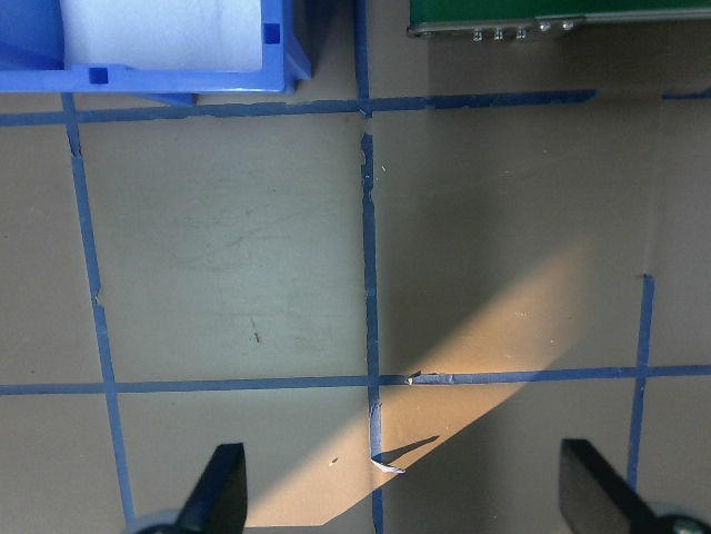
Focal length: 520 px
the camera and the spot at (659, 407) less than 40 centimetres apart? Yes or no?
No
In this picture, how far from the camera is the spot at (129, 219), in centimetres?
43.8 centimetres
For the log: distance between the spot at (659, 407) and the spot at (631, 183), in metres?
0.210 metres
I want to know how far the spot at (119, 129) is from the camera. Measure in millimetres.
421 millimetres
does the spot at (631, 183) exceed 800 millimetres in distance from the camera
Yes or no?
No
